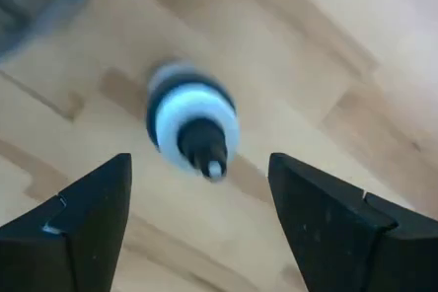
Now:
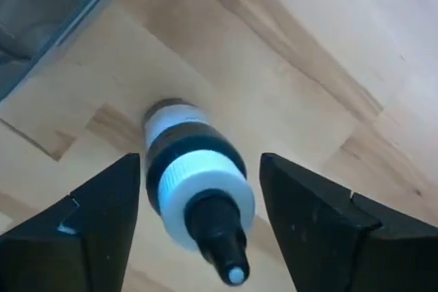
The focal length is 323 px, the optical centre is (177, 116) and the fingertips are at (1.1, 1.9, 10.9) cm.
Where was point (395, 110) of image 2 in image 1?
[391, 67]
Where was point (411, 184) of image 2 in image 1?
[409, 138]
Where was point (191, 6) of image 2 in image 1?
out of view
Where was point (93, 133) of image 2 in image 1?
[102, 95]
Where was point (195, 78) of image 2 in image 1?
[197, 40]
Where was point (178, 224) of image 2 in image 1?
[171, 147]
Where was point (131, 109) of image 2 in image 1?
[136, 69]
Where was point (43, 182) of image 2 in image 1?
[59, 143]
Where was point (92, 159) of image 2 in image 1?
[103, 119]
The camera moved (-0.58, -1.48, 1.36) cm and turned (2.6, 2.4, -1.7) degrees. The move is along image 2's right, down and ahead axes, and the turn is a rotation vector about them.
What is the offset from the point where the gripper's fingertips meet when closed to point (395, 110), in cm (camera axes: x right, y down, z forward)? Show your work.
Same point in image 1: (391, 67)
Lens distortion: small
Without the rotation = (391, 67) rotated by (-2.6, -2.4, 1.7) degrees = (372, 89)
Parallax in x = 372 − 395 = -23 px
Pixels from centre = 372 − 177 = 195 px
Depth = (focal length × move right − pixels from centre × move ahead) ÷ parallax = (323 × (-0.58) − 195 × 1.36) ÷ (-23) = (-187.34 − 265.2) ÷ (-23) = -452.54 ÷ (-23) = 19.7 cm
Right of the camera ≈ 13.5 cm
Down from the camera ≈ -0.4 cm
Offset = (right, down, depth) − fingertips = (13.5, -0.4, 19.7) − (1.1, 1.9, 10.9) = (12.4, -2.3, 8.8) cm
Between the fingers? no
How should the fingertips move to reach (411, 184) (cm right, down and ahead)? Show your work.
Same point in image 1: (409, 138)
Lens distortion: small
Without the rotation = (409, 138) rotated by (-2.6, -2.4, 1.7) degrees = (389, 158)
Parallax in y = 158 − 184 = -26 px
Pixels from centre = 158 − 116 = 42 px
Depth = (focal length × move down − pixels from centre × move ahead) ÷ parallax = (323 × (-1.48) − 42 × 1.36) ÷ (-26) = (-478.04 − 57.12) ÷ (-26) = -535.16 ÷ (-26) = 20.6 cm
Right of the camera ≈ 15.2 cm
Down from the camera ≈ 4.4 cm
Offset = (right, down, depth) − fingertips = (15.2, 4.4, 20.6) − (1.1, 1.9, 10.9) = (14.1, 2.5, 9.7) cm
Between the fingers? no
